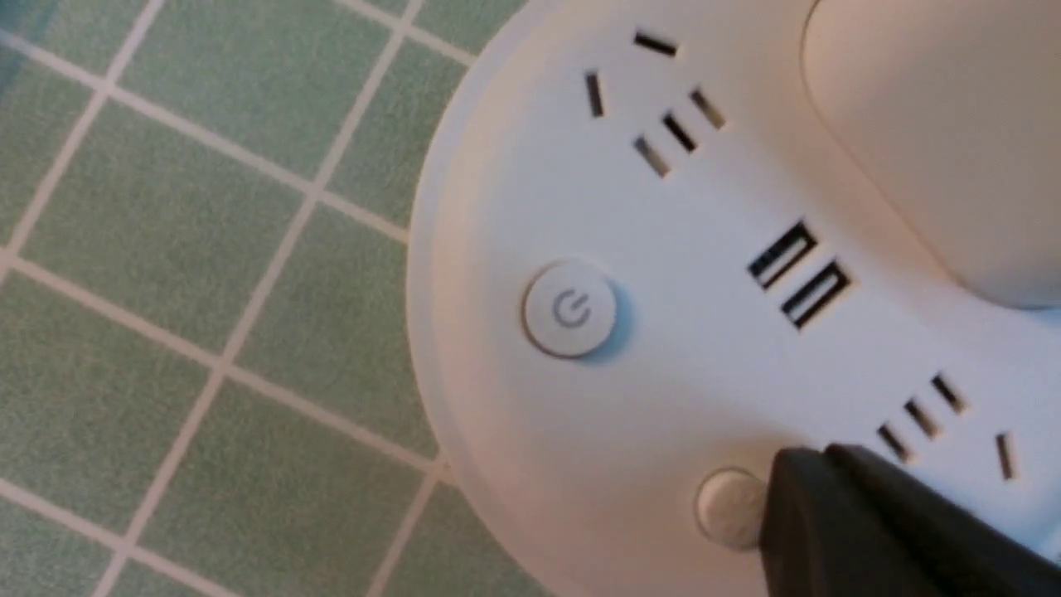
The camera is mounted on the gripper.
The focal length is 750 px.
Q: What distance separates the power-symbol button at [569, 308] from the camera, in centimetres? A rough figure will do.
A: Roughly 12 centimetres.
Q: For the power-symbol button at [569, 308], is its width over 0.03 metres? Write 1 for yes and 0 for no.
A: 0
